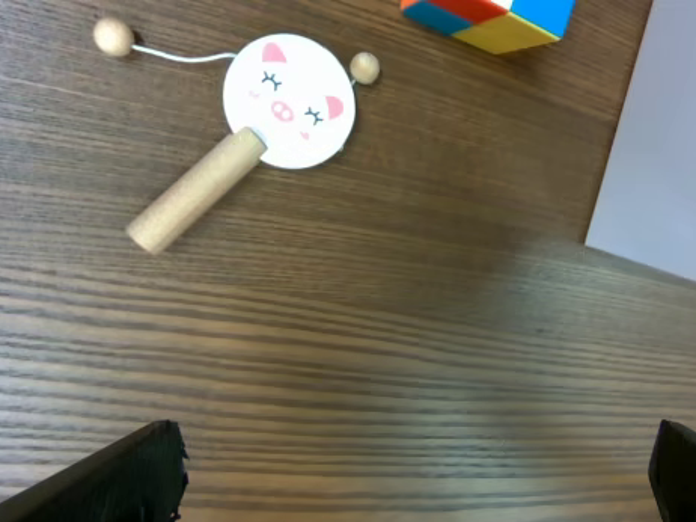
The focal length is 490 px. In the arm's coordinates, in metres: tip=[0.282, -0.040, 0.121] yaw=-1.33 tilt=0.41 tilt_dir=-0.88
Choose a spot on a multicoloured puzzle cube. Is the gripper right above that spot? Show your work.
Multicoloured puzzle cube: at (503, 24)
Where the gripper would land: (304, 267)
Gap right in the image ≈ 0.073 m
Gap up in the image ≈ 0.097 m
Image right, in the arm's axes = (cos(yaw), sin(yaw)) = (cos(-1.33), sin(-1.33)) = (0.238, -0.971)
Image up, in the arm's axes = (-sin(yaw), cos(yaw)) = (0.971, 0.238)
Move = gap right · image right + gap up · image up = 0.073 · (0.238, -0.971) + 0.097 · (0.971, 0.238) = (0.112, -0.048) m
Target = tip + move = (0.282, -0.040) + (0.112, -0.048) = (0.394, -0.088) m
Length of the move = √(0.112² + (-0.048)²) = 0.122 m
Lined up (within 0.02 m)? 0.122 ≥ 0.02, so no
